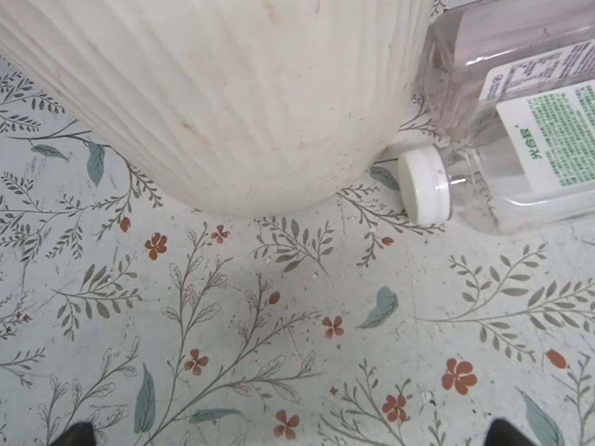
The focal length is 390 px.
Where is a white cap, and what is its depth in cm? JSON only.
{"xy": [424, 180], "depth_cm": 20.0}
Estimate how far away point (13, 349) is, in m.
0.259
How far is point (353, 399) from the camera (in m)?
0.208
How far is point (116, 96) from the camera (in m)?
0.145
